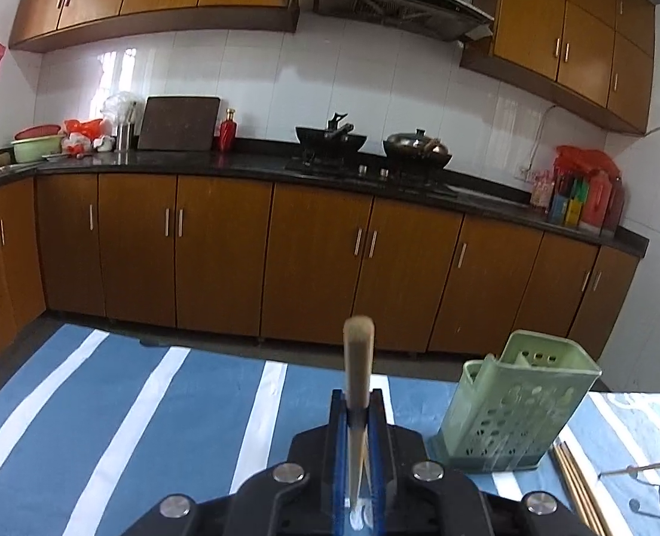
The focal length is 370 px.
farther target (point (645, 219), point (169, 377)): Point (645, 219).
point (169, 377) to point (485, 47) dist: 1.82 meters.
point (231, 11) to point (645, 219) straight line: 2.37 meters.
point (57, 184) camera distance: 1.27 meters.
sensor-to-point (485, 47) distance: 1.42 meters.
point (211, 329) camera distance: 1.55 meters.
